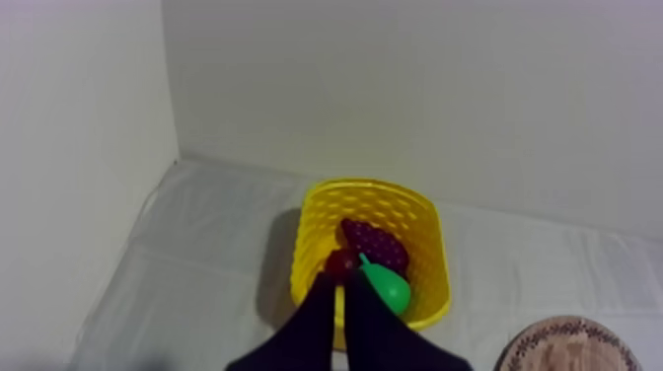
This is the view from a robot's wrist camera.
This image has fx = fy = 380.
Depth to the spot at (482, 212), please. Close to 690 millimetres.
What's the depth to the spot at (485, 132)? The spot at (485, 132) sits about 594 millimetres away.
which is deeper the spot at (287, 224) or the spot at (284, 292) The spot at (287, 224).
